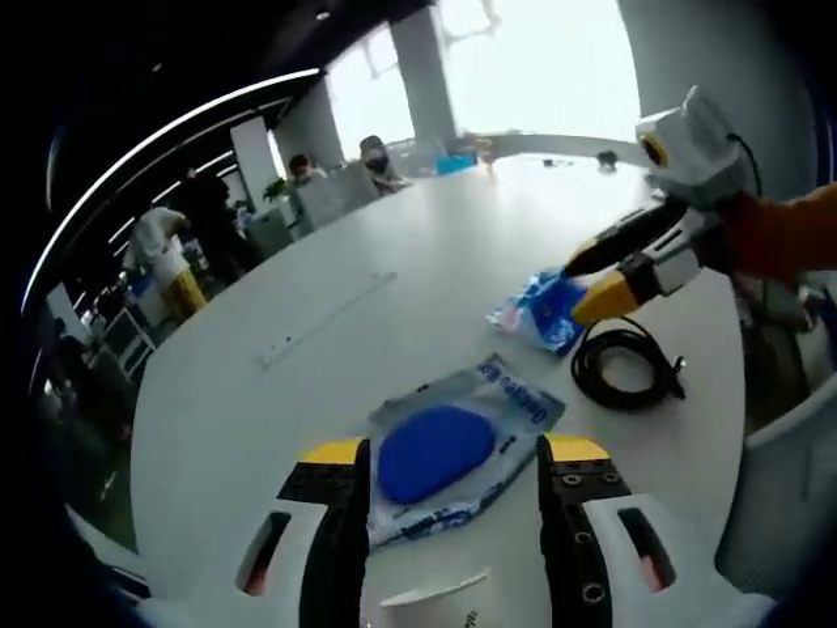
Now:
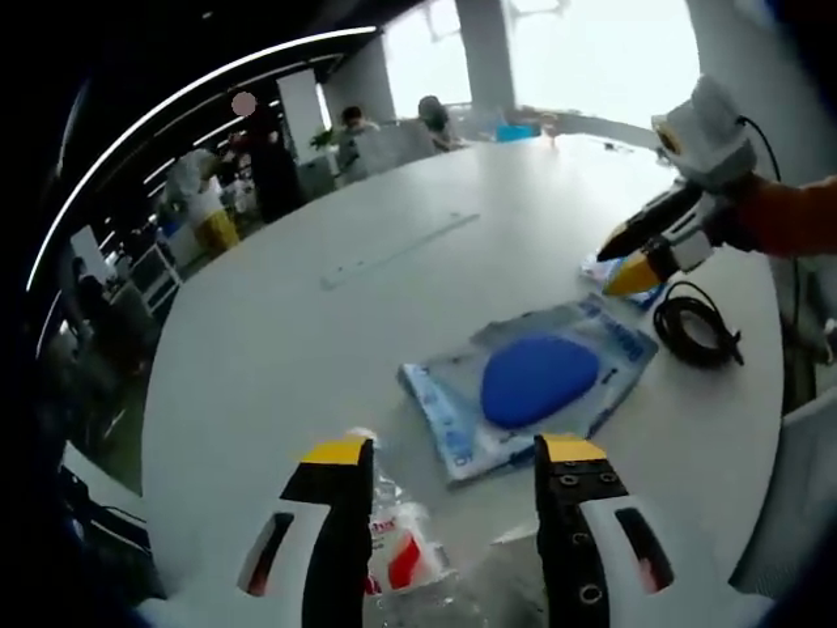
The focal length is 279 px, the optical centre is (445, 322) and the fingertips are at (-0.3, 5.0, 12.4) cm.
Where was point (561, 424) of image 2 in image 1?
[454, 499]
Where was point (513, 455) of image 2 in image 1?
[404, 530]
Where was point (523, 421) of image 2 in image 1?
[418, 497]
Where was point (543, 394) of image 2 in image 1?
[434, 471]
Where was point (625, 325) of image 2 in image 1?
[528, 386]
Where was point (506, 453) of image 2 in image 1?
[398, 528]
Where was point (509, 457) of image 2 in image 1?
[401, 531]
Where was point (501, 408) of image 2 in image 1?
[395, 486]
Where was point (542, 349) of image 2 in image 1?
[437, 423]
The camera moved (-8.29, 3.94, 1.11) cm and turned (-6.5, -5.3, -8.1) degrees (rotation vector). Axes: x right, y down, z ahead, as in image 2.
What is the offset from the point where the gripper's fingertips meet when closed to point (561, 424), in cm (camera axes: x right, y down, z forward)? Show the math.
Same point in image 1: (454, 499)
Lens distortion: too large to triangulate
Estimated depth ≈ 19.4 cm
Right of the camera ≈ 9.1 cm
Down from the camera ≈ 8.0 cm
From the fingertips = (right, down, depth) - fingertips = (9.1, 8.0, 19.4) - (-0.3, 5.0, 12.4) = (9.4, 3.0, 7.0) cm
Between the fingers? no
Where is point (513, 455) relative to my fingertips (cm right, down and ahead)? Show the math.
Same point in image 1: (404, 530)
Lens distortion: too large to triangulate
Estimated depth ≈ 17.7 cm
Right of the camera ≈ 4.8 cm
Down from the camera ≈ 9.4 cm
From the fingertips = (right, down, depth) - fingertips = (4.8, 9.4, 17.7) - (-0.3, 5.0, 12.4) = (5.1, 4.4, 5.3) cm
Between the fingers? no
